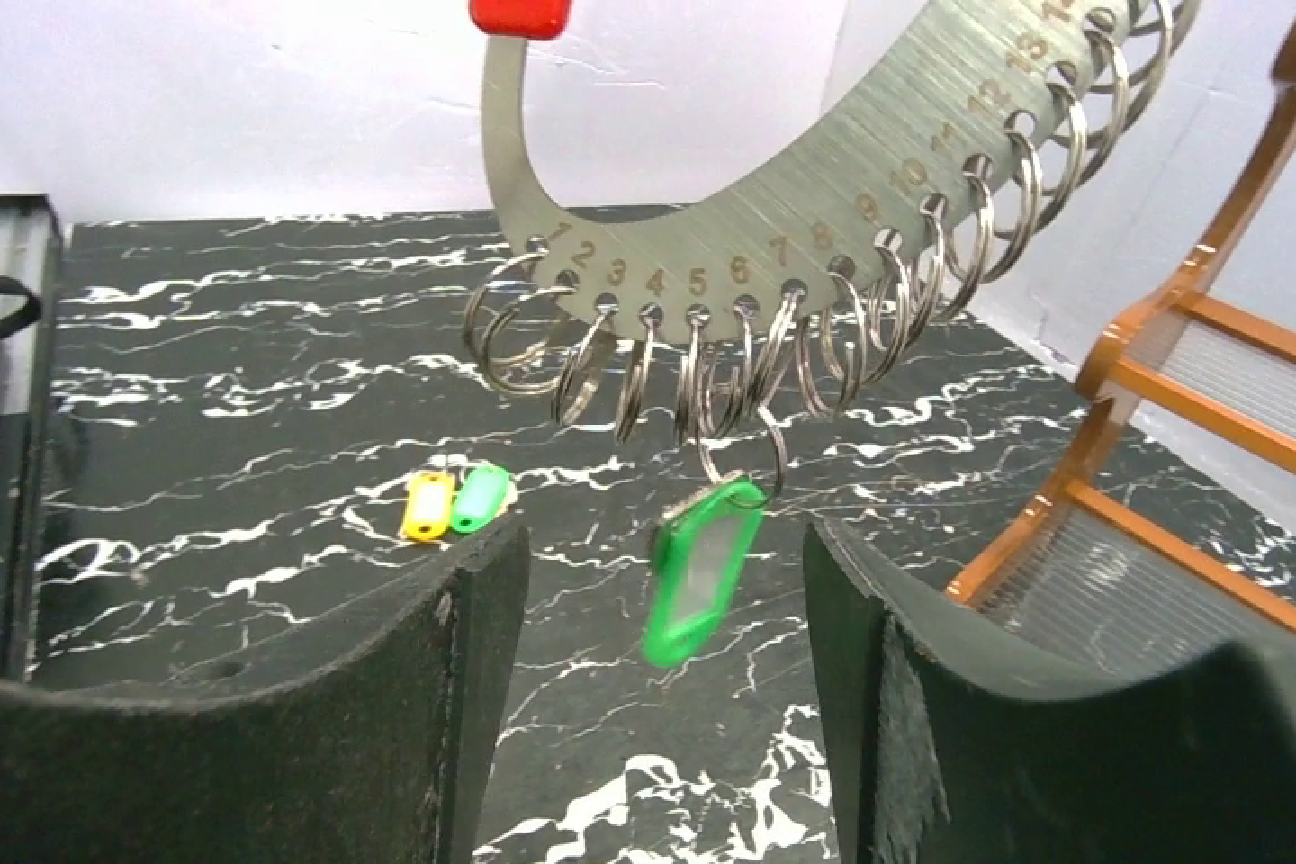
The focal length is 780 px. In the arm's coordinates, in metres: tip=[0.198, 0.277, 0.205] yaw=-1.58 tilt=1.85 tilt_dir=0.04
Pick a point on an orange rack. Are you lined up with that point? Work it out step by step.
Orange rack: pixel (1133, 360)
Spot straight below the gripper: (662, 532)
Offset right in the picture ≈ 0.201 m
Offset up in the picture ≈ 0.176 m
Picture right, in the arm's axes = (cos(yaw), sin(yaw)) = (cos(-1.58), sin(-1.58)) = (-0.009, -1.000)
Picture up, in the arm's axes = (-sin(yaw), cos(yaw)) = (1.000, -0.009)
Move = offset right × picture right + offset up × picture up = 0.201 × (-0.009, -1.000) + 0.176 × (1.000, -0.009) = (0.174, -0.203) m
New position = tip + move = (0.198, 0.277) + (0.174, -0.203) = (0.372, 0.074) m
Length of the move = √(0.174² + (-0.203)²) = 0.267 m
Lined up (within 0.02 m)? 0.267 ≥ 0.02, so no
